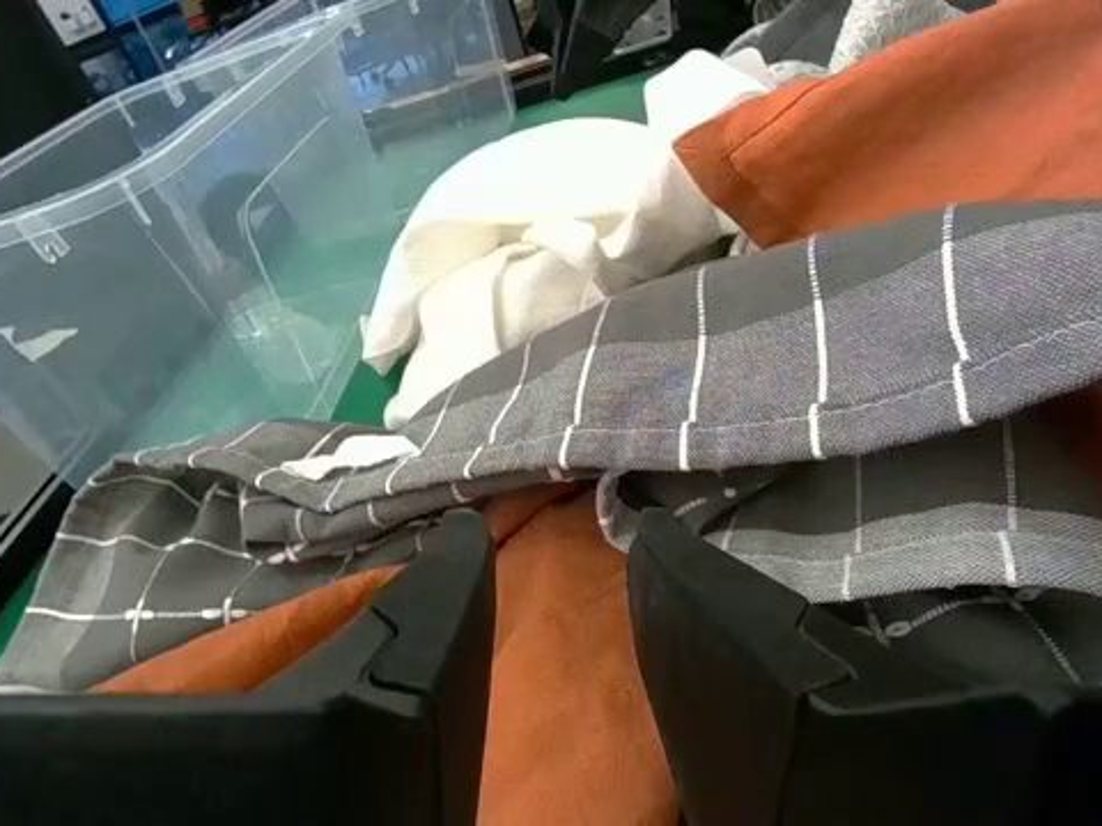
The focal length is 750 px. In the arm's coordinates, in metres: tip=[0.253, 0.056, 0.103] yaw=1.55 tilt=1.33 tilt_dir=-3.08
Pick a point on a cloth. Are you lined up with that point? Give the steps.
Cloth: pixel (577, 769)
Where the gripper would land, going straight down: (639, 736)
Gap right in the picture: about -0.012 m
Gap up in the picture: about -0.004 m
Picture right, in the arm's axes = (cos(yaw), sin(yaw)) = (cos(1.55), sin(1.55)) = (0.021, 1.000)
Picture up, in the arm's axes = (-sin(yaw), cos(yaw)) = (-1.000, 0.021)
Move = gap right * picture right + gap up * picture up = -0.012 * (0.021, 1.000) + (-0.004) * (-1.000, 0.021) = (0.004, -0.012) m
Target = tip + move = (0.253, 0.056) + (0.004, -0.012) = (0.257, 0.044) m
Distance to move = sqrt(0.004^2 + (-0.012)^2) = 0.013 m
Lined up (within 0.02 m)? 0.013 < 0.02, so yes
